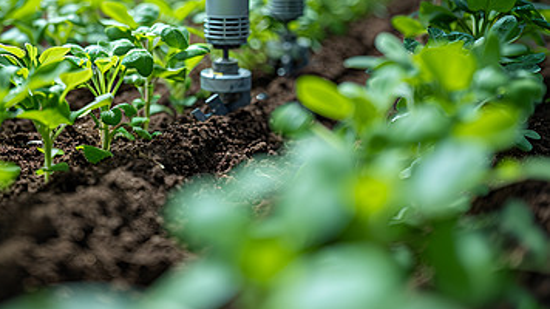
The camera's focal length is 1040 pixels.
Find the real distance, not the image one, between the plant stem at (149, 101) and the broad green leaf at (447, 176). Answer in cm. Round it. Reply in plain English.
A straight line from the plant stem at (149, 101) to the broad green leaf at (447, 176) would be 46 centimetres long.
delta depth the plant stem at (149, 101) vs the broad green leaf at (447, 176), in cm? Round it. Reply in plain English.
The plant stem at (149, 101) is farther from the camera than the broad green leaf at (447, 176) by 42 centimetres.
From where the camera stands, is the spot at pixel (340, 204) or the spot at pixel (340, 104) closer? Reply in plain English.
In the comparison between the spot at pixel (340, 204) and the spot at pixel (340, 104), the closer to the camera is the spot at pixel (340, 204).
How far does the camera sit from the spot at pixel (263, 251), in cm? Round it. Reply in plain English.
In this image, the depth of the spot at pixel (263, 251) is roughly 56 centimetres.
